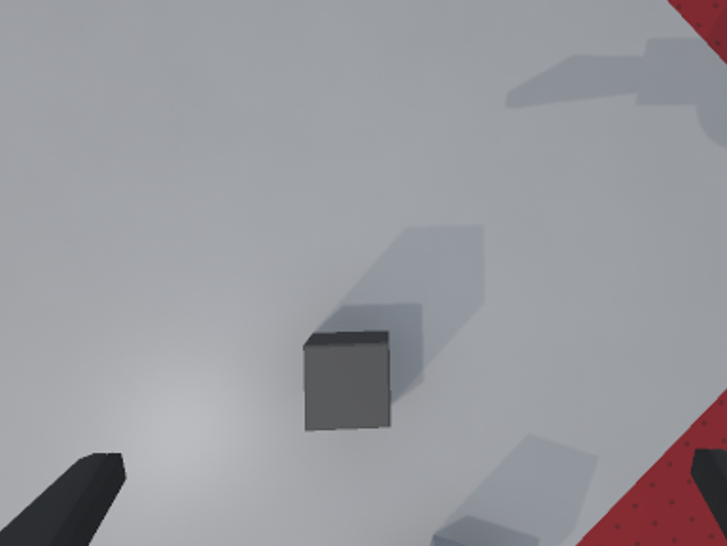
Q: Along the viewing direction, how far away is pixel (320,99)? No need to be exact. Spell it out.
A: eleven inches
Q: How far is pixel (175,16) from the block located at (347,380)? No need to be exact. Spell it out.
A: seven inches
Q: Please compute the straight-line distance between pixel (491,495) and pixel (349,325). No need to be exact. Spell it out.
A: four inches
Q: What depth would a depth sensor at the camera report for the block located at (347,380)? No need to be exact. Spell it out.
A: ten inches
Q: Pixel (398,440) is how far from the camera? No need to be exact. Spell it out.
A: eleven inches
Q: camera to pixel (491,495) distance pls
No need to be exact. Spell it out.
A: eleven inches
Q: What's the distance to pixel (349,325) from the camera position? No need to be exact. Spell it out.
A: eleven inches
